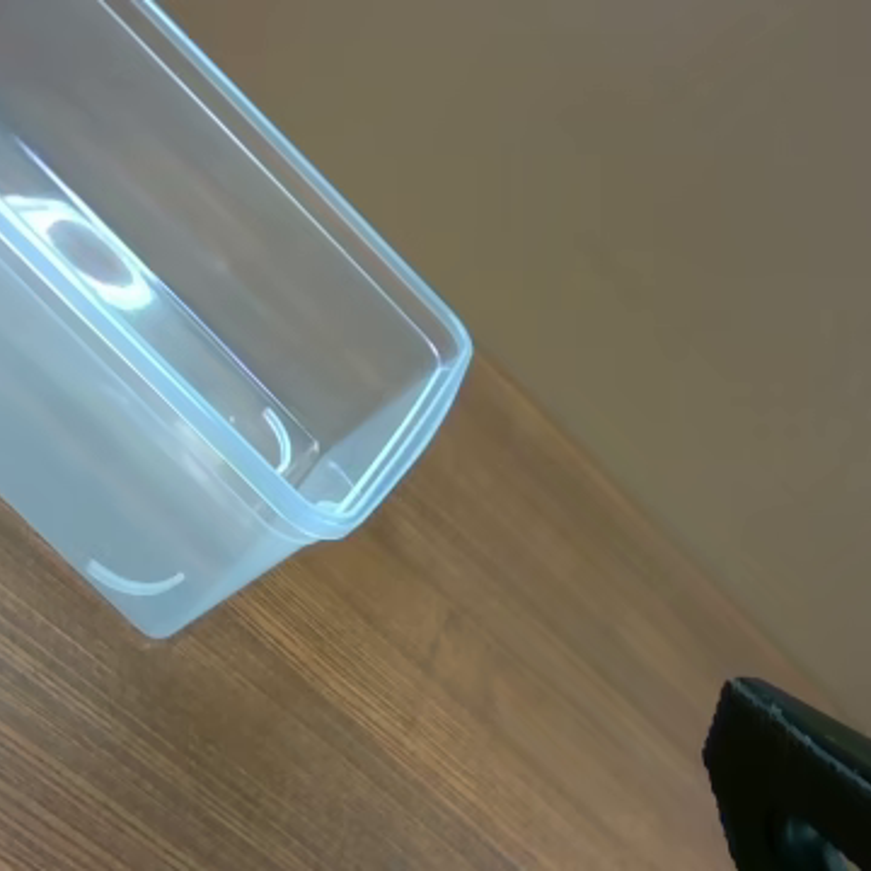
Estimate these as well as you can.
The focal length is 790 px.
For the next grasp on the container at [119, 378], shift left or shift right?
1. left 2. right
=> 1.
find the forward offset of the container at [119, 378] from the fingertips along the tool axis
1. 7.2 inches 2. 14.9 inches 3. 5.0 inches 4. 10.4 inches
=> 3.
